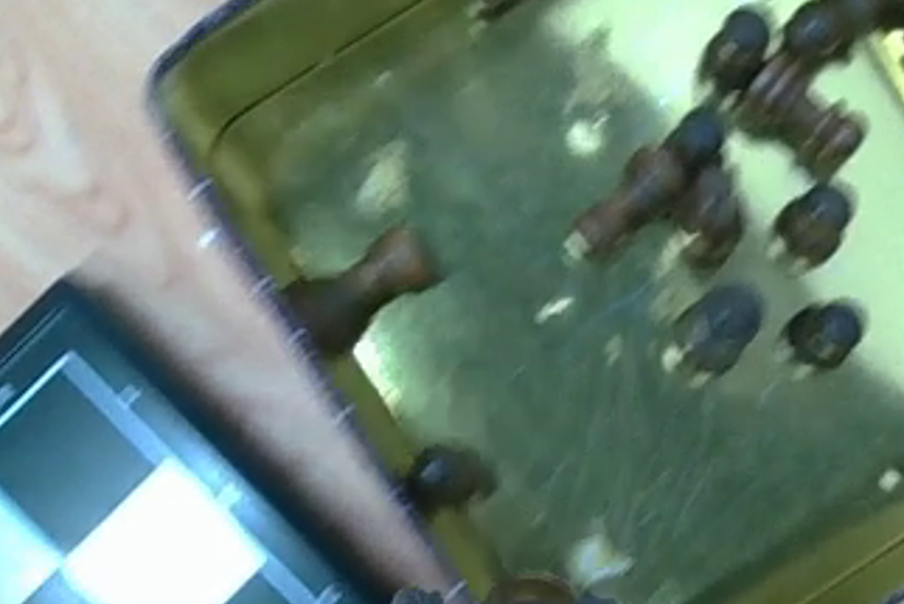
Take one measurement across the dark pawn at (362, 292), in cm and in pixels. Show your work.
Real span ≈ 3.2 cm
Endpoints: (304, 325), (429, 256)
Apparent span = sqrt((429 - 304)^2 + (325 - 256)^2) = 143 px
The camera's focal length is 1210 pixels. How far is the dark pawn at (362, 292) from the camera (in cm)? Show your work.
Distance from the camera = focal length * real span / apparent span = 1210 * 3.2 / 143 = 27.1 cm
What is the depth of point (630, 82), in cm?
28.9
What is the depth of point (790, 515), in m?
0.286
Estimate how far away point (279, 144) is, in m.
0.286
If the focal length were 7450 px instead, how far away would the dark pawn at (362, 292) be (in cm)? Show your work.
Distance from the camera = focal length * real span / apparent span = 7450 * 3.2 / 143 = 166.7 cm
